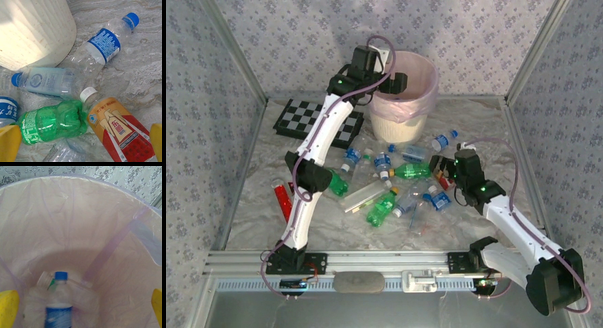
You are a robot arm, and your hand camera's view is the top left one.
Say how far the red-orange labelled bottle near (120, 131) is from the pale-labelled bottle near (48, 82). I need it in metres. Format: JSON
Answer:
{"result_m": 0.144}
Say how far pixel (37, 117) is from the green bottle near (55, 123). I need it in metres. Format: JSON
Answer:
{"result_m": 0.032}
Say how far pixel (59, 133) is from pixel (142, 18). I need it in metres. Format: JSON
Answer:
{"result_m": 0.293}
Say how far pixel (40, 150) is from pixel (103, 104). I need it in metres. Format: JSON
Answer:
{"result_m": 0.161}
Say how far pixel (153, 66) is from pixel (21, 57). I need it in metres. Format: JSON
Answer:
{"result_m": 0.250}
